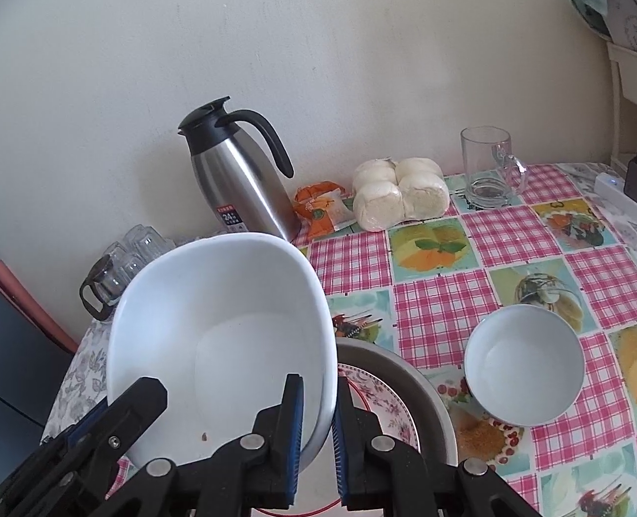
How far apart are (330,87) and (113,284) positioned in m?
0.622

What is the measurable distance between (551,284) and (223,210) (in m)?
0.482

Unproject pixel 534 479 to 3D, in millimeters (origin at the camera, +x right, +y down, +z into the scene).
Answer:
(187, 175, 155)

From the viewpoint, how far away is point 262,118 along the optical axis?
40.0 centimetres

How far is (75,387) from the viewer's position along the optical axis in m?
0.458

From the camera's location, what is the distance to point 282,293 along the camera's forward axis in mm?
141

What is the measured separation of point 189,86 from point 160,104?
0.255ft

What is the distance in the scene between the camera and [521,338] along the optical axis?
23.2cm

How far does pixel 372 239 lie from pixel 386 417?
0.942 feet

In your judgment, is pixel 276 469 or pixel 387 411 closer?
pixel 276 469

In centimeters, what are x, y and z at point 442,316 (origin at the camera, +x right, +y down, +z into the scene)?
(13.9, 6.2, 31.6)

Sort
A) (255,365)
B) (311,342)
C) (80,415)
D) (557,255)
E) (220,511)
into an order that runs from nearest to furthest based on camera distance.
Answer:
(220,511), (311,342), (255,365), (557,255), (80,415)

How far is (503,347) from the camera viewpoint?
9.26 inches

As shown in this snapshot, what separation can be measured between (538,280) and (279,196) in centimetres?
40.9

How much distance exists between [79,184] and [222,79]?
0.512m

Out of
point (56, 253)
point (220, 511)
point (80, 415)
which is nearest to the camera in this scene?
point (220, 511)

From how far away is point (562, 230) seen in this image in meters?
0.334

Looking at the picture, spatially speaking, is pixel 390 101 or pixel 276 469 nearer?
pixel 276 469

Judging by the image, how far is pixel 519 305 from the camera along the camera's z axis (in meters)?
0.232

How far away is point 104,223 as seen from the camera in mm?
716

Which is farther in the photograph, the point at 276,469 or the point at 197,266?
the point at 197,266

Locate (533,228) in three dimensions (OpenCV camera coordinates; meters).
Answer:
(0.307, -0.056, 0.357)

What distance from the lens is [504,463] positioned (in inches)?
7.01
